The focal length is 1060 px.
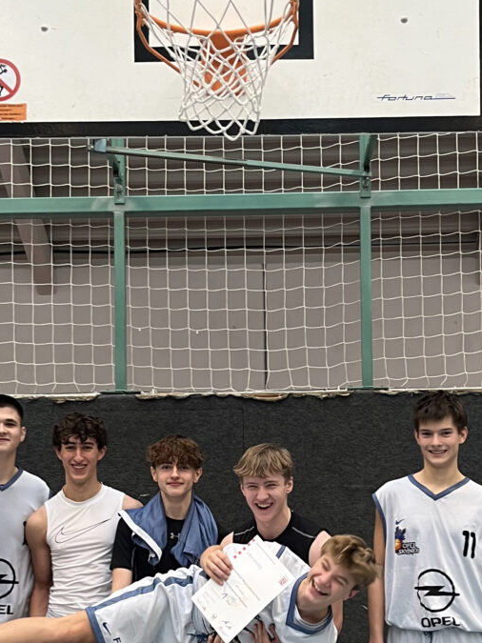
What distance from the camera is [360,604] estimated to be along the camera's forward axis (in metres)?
4.75

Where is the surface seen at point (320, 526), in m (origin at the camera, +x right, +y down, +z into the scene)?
(0.37, 0.96, 4.88)

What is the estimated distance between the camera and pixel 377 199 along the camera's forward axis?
531 centimetres

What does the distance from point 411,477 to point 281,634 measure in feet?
2.93

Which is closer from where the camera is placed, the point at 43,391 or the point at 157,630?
the point at 157,630

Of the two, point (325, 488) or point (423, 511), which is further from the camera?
point (325, 488)

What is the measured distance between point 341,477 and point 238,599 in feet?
5.60

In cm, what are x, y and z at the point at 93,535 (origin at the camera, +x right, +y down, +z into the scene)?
(-54, 78, 381)

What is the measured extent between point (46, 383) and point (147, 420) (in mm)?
4794

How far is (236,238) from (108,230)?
121 centimetres

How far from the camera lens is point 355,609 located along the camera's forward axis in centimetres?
475

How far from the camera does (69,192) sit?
925 centimetres

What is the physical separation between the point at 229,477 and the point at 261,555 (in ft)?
5.30

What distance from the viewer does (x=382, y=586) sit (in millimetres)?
3728

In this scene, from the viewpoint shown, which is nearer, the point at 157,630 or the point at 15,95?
the point at 157,630

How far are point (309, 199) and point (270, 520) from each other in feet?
7.16

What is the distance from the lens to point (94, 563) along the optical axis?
3.79m

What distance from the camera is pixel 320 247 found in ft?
31.9

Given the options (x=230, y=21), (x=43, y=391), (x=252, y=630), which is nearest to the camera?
(x=252, y=630)

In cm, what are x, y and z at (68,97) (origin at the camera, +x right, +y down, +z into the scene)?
(-77, -98, 484)

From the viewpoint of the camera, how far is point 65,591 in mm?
3789

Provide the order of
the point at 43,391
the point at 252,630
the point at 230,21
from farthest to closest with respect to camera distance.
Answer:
the point at 43,391 > the point at 230,21 > the point at 252,630

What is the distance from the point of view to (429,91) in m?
4.83
